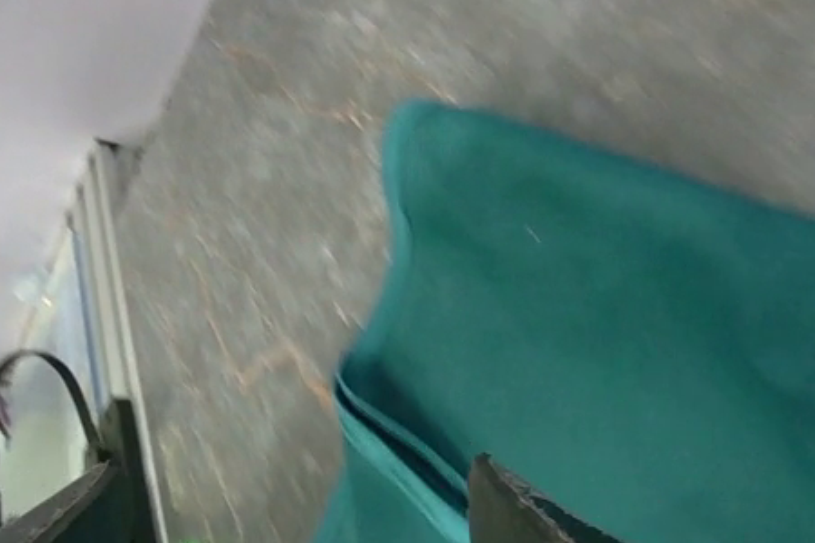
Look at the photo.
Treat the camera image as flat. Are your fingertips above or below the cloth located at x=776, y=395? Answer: The fingertips appear below the cloth located at x=776, y=395 in the camera image.
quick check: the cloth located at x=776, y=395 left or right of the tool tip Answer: In the photo, the cloth located at x=776, y=395 is found to the right of the gripper.
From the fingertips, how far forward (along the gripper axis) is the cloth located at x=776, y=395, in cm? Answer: Measured along the approach axis, the fingertips are short of the cloth located at x=776, y=395 by 1.3 cm.
